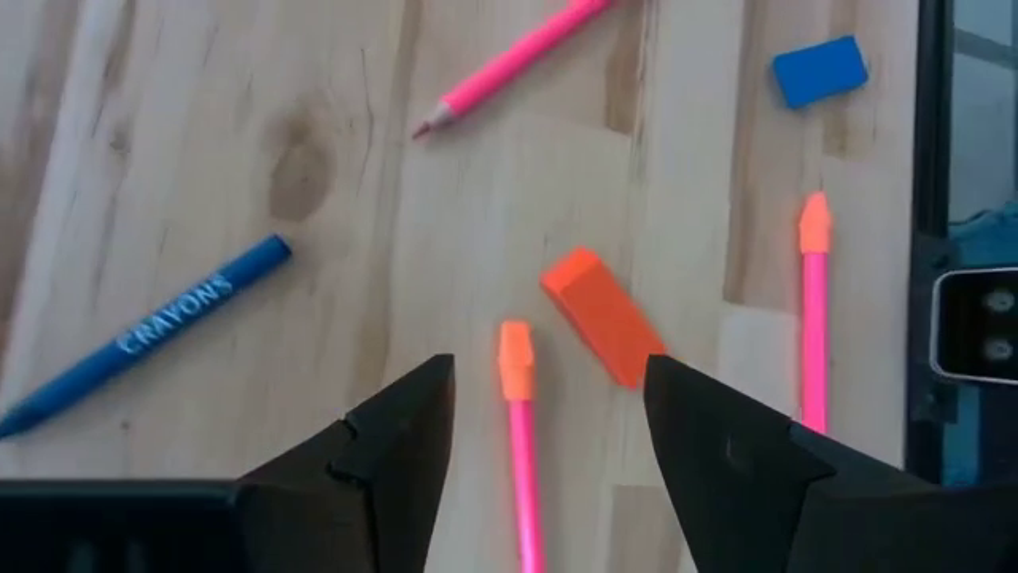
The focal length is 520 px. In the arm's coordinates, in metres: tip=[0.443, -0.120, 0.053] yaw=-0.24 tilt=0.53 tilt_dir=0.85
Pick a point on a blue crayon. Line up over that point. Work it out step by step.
Blue crayon: pixel (151, 333)
Spot straight below the gripper: (495, 371)
Gap right in the picture ≈ -0.097 m
Gap up in the picture ≈ 0.011 m
Picture right, in the arm's axes = (cos(yaw), sin(yaw)) = (cos(-0.24), sin(-0.24)) = (0.971, -0.238)
Picture up, in the arm's axes = (-sin(yaw), cos(yaw)) = (0.238, 0.971)
Move = gap right * picture right + gap up * picture up = -0.097 * (0.971, -0.238) + 0.011 * (0.238, 0.971) = (-0.092, 0.034) m
Target = tip + move = (0.443, -0.120) + (-0.092, 0.034) = (0.351, -0.086) m
Distance to move = sqrt((-0.092)^2 + 0.034^2) = 0.098 m
Lined up before moving (within 0.02 m)? 0.098 >= 0.02, so no
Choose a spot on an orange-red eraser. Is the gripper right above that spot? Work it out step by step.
Orange-red eraser: pixel (606, 315)
Spot straight below the gripper: (495, 371)
Gap right in the picture ≈ 0.039 m
Gap up in the picture ≈ 0.018 m
Picture right, in the arm's axes = (cos(yaw), sin(yaw)) = (cos(-0.24), sin(-0.24)) = (0.971, -0.238)
Picture up, in the arm's axes = (-sin(yaw), cos(yaw)) = (0.238, 0.971)
Move = gap right * picture right + gap up * picture up = 0.039 * (0.971, -0.238) + 0.018 * (0.238, 0.971) = (0.042, 0.008) m
Target = tip + move = (0.443, -0.120) + (0.042, 0.008) = (0.485, -0.112) m
Distance to move = sqrt(0.042^2 + 0.008^2) = 0.043 m
Lined up (within 0.02 m)? 0.043 >= 0.02, so no
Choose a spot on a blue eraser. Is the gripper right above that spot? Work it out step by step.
Blue eraser: pixel (819, 72)
Spot straight below the gripper: (495, 371)
Gap right in the picture ≈ 0.137 m
Gap up in the picture ≈ 0.120 m
Picture right, in the arm's axes = (cos(yaw), sin(yaw)) = (cos(-0.24), sin(-0.24)) = (0.971, -0.238)
Picture up, in the arm's axes = (-sin(yaw), cos(yaw)) = (0.238, 0.971)
Move = gap right * picture right + gap up * picture up = 0.137 * (0.971, -0.238) + 0.120 * (0.238, 0.971) = (0.162, 0.084) m
Target = tip + move = (0.443, -0.120) + (0.162, 0.084) = (0.605, -0.036) m
Distance to move = sqrt(0.162^2 + 0.084^2) = 0.182 m
Lined up (within 0.02 m)? 0.182 >= 0.02, so no
